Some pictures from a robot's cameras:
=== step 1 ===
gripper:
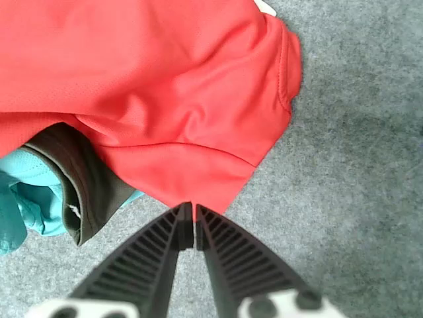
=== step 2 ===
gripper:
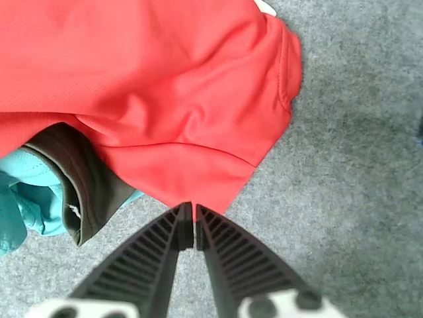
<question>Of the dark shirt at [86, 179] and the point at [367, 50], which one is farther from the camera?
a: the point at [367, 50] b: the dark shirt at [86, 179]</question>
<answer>a</answer>
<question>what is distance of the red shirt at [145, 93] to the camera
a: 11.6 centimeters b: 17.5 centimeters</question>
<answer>b</answer>
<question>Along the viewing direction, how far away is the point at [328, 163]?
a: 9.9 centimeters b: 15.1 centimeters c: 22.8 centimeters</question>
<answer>c</answer>
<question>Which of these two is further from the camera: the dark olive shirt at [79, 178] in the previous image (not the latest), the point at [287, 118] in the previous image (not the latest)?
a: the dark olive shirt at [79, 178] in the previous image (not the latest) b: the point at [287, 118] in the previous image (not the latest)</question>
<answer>b</answer>
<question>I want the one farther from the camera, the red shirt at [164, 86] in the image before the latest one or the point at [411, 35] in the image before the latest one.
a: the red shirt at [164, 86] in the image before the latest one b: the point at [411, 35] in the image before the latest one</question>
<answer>b</answer>
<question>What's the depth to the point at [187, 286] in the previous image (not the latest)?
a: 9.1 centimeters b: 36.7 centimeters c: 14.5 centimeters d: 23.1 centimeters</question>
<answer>d</answer>
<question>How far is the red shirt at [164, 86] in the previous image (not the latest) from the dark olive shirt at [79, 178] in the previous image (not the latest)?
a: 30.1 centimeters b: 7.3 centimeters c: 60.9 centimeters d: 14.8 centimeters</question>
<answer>b</answer>
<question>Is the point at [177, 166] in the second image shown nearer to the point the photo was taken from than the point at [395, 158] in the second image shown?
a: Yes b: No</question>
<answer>a</answer>
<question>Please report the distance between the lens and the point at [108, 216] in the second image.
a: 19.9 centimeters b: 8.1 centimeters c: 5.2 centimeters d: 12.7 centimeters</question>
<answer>a</answer>
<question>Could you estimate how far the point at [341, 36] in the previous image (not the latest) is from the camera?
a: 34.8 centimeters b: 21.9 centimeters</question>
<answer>b</answer>
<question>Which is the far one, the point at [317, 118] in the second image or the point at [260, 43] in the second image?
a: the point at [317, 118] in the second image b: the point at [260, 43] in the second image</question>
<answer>a</answer>
